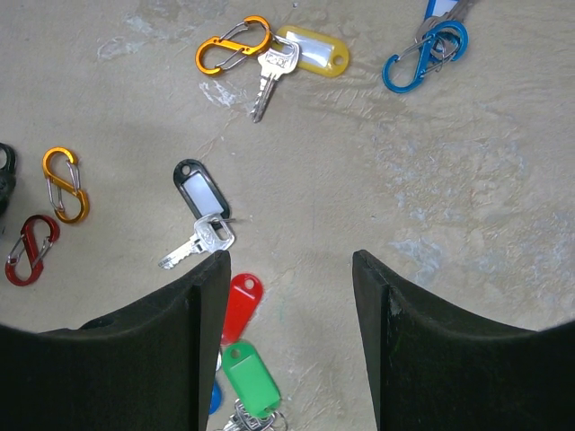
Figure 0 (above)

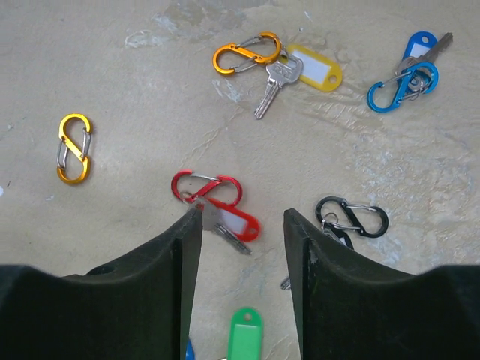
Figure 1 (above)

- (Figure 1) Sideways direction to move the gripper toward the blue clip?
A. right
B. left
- A
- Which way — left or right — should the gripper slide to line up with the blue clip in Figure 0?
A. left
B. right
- B
